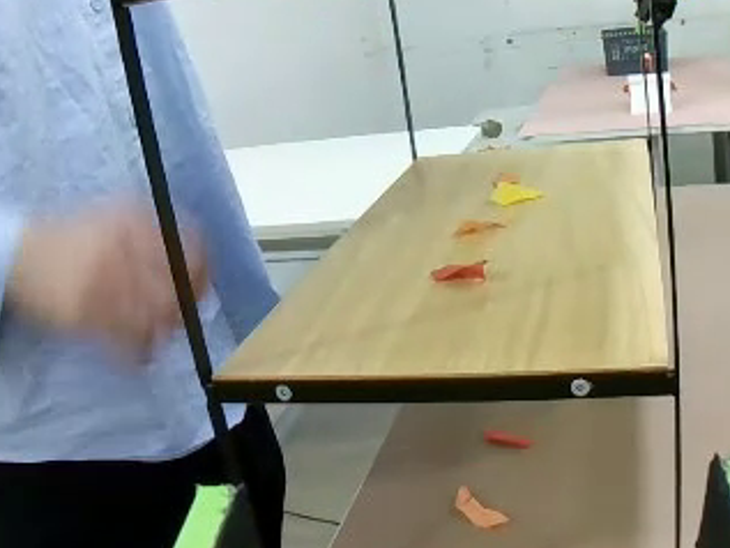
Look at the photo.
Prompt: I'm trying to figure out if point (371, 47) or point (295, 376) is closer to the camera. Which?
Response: point (295, 376)

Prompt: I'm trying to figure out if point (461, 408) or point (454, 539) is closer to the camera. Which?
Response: point (454, 539)

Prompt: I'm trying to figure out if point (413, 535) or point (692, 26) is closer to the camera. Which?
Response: point (413, 535)

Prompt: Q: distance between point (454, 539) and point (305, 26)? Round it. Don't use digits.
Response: two hundred sixty-one centimetres

